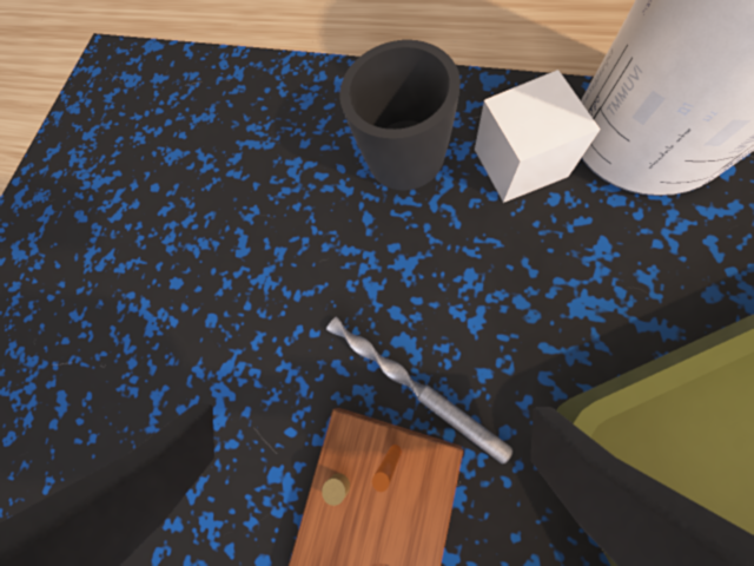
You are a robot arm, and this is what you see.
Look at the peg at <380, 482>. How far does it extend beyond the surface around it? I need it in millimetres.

42 mm

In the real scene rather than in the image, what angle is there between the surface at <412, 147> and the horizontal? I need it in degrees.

86 degrees

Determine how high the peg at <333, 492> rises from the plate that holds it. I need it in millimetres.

8 mm

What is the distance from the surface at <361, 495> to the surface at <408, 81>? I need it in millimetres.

173 mm

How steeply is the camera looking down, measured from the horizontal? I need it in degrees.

72 degrees

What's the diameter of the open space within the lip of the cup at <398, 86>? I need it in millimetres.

39 mm

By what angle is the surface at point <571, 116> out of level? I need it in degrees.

0 degrees

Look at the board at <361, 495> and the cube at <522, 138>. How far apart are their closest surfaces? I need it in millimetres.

109 mm

